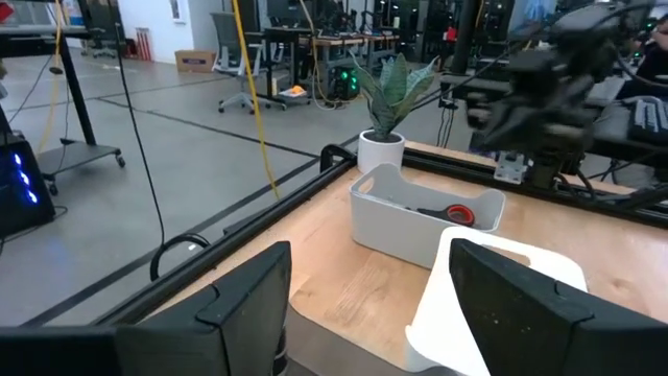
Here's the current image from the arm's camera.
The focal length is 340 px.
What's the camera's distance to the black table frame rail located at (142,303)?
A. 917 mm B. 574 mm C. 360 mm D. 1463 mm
C
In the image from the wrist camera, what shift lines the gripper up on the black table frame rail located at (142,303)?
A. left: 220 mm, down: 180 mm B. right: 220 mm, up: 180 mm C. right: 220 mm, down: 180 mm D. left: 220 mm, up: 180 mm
A
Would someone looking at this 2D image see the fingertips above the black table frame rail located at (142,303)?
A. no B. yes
B
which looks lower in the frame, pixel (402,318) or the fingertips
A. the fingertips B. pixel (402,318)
B
